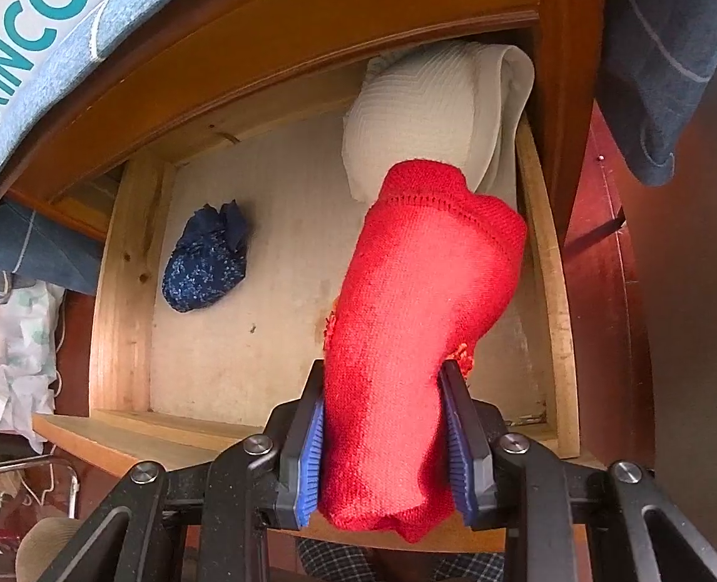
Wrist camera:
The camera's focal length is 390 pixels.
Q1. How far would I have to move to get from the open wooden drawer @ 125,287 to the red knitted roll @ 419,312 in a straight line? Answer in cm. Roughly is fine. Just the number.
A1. 33

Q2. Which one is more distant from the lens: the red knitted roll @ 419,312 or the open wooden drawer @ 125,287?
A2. open wooden drawer

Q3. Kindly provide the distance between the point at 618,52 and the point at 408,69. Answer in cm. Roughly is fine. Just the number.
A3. 12

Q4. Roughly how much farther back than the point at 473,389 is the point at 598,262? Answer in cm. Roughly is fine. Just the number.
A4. 22

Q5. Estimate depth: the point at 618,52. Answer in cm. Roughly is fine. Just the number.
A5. 11

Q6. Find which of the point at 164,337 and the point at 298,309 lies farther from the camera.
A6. point at 164,337

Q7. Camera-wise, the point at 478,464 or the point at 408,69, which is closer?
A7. point at 478,464

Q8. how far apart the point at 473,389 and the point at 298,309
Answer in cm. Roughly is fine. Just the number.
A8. 14

